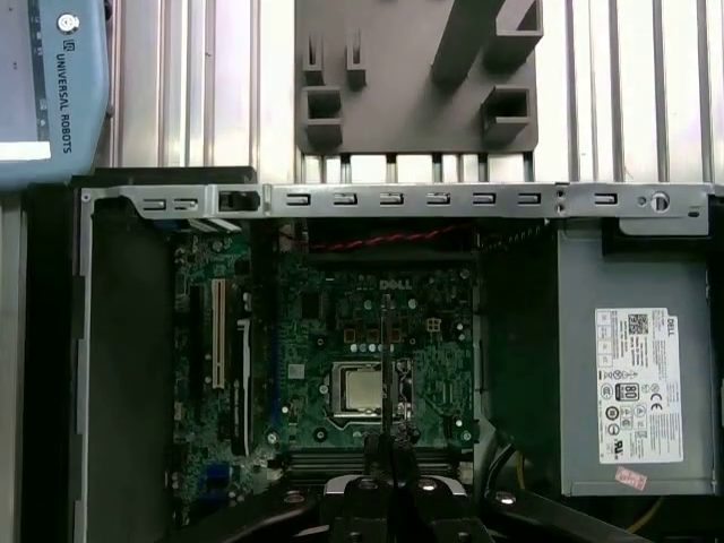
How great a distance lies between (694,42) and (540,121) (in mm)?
157

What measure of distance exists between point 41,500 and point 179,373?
0.518 ft

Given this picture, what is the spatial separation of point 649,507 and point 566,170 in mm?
262

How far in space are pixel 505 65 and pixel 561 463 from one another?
0.32m

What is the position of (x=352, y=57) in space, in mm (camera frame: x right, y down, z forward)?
(-7, -178, 361)

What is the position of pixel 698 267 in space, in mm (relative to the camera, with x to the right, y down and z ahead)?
(173, -5, 226)

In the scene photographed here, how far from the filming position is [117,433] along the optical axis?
0.25 m

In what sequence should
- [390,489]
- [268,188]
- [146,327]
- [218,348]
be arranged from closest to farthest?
[390,489]
[268,188]
[146,327]
[218,348]

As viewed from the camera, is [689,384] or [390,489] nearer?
[390,489]

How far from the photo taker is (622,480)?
0.730 feet

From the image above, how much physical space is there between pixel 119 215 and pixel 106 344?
0.230 feet

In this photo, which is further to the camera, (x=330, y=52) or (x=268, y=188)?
(x=330, y=52)

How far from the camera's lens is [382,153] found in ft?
1.26

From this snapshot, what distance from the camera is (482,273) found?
1.216 feet

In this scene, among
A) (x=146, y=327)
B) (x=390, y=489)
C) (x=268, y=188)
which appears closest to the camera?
(x=390, y=489)

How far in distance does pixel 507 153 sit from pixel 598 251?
0.600 ft

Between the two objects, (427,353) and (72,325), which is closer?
(72,325)

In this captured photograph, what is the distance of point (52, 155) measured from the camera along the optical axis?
0.35 metres

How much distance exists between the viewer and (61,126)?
13.75 inches

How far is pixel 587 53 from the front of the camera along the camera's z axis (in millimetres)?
391

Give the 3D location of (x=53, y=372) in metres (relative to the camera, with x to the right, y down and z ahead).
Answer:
(-0.144, 0.045, 0.209)

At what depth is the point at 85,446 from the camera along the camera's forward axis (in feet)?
0.70

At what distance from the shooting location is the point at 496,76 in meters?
0.38
